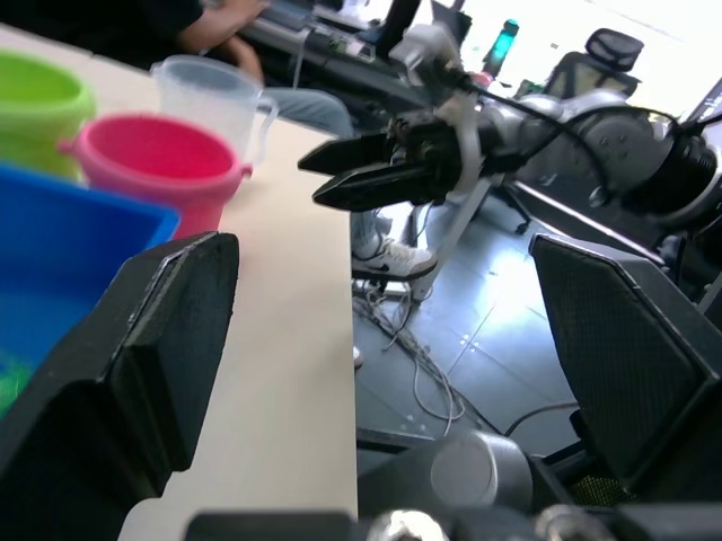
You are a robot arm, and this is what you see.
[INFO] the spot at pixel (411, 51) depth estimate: 303 millimetres
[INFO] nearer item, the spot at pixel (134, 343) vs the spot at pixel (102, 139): the spot at pixel (134, 343)
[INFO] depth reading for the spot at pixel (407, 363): 1303 millimetres
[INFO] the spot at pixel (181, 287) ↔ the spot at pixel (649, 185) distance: 372 millimetres
